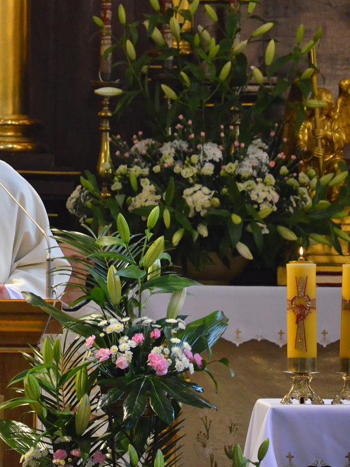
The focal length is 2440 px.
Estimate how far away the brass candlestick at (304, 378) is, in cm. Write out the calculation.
Edge pixels: (302, 358), (302, 404)
Actual span ≈ 12.5 cm
Span in the image = 404 - 358 = 46 px
Depth = focal length × actual span / span in the image = 2440 × 12.5 / 46 = 663.0 cm
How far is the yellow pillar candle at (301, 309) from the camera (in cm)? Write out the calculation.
Edge pixels: (301, 247), (302, 358)
Actual span ≈ 29.8 cm
Span in the image = √((302 - 301)² + (358 - 247)²) = 111 px
Depth = focal length × actual span / span in the image = 2440 × 29.8 / 111 = 655.1 cm
